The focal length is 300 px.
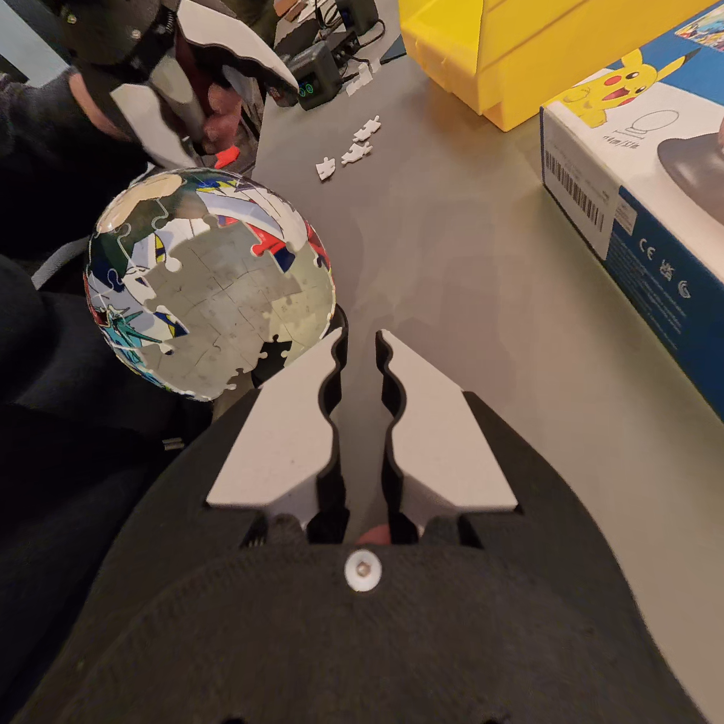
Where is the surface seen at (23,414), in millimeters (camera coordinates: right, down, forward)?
(-191, 30, 171)

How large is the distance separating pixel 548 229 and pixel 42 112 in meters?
0.433

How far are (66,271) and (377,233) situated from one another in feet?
1.447

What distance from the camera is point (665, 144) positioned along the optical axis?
119mm

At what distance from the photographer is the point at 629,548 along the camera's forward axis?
107 mm

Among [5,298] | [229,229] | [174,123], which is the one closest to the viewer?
[229,229]

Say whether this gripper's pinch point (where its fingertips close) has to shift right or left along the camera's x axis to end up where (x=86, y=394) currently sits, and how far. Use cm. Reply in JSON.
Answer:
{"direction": "left", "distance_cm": 18.5}

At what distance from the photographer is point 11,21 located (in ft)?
8.828

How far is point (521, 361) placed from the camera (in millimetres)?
155

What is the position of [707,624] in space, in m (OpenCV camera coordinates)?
(0.105, 0.080, 0.092)

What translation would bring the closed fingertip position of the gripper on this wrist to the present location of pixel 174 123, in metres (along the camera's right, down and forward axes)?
(-0.144, -0.168, 0.081)

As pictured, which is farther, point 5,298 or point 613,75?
point 5,298

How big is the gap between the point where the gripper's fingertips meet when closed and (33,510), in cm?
19.7

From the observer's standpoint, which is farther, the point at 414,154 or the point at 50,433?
the point at 414,154

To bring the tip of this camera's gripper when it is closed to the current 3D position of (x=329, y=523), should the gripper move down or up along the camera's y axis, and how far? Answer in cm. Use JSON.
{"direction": "down", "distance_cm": 10.0}

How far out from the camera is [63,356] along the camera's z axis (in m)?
0.208

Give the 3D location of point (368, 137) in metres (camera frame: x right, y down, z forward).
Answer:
(0.008, -0.258, 0.349)

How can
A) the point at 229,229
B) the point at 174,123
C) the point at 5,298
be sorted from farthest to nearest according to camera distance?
the point at 174,123 > the point at 5,298 > the point at 229,229

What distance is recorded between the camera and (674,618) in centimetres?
9.6

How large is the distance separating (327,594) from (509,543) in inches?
1.36

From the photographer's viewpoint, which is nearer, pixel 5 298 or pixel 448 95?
pixel 5 298

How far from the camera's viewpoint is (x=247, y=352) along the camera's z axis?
15.6cm

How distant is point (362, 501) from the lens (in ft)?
0.523

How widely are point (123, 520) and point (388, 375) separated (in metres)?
0.202

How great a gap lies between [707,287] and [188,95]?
1.060ft

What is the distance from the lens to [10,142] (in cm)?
28.3

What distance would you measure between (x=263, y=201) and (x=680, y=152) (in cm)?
16.9
